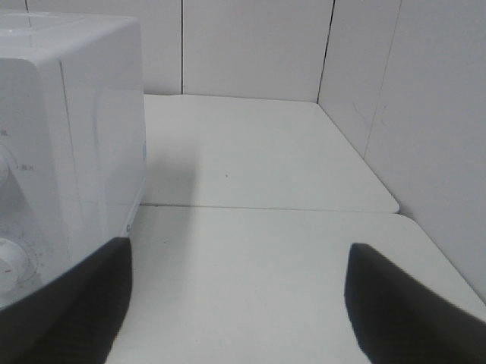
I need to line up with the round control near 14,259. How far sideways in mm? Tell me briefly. 153 millimetres left.
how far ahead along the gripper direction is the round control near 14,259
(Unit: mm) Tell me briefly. Estimated 122 millimetres.
